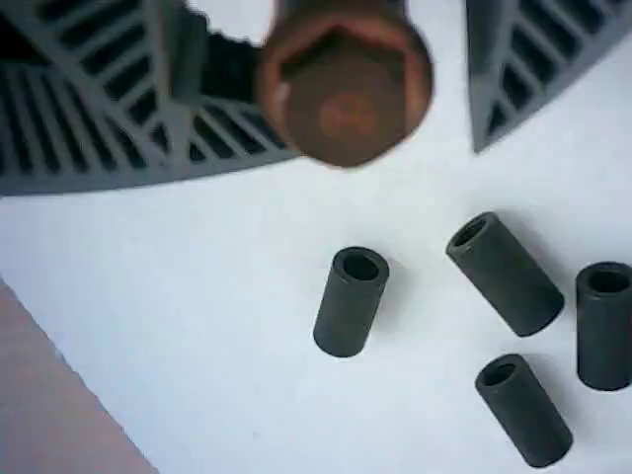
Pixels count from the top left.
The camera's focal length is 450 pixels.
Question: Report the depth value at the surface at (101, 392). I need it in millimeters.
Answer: From the lens, the surface at (101, 392) is about 196 millimeters away.

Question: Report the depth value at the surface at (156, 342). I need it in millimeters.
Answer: From the lens, the surface at (156, 342) is about 215 millimeters away.

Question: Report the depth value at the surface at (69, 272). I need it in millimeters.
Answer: From the lens, the surface at (69, 272) is about 212 millimeters away.

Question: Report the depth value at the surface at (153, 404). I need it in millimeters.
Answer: From the lens, the surface at (153, 404) is about 202 millimeters away.

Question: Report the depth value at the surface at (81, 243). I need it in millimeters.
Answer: From the lens, the surface at (81, 243) is about 219 millimeters away.

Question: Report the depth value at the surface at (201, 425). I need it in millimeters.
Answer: From the lens, the surface at (201, 425) is about 206 millimeters away.

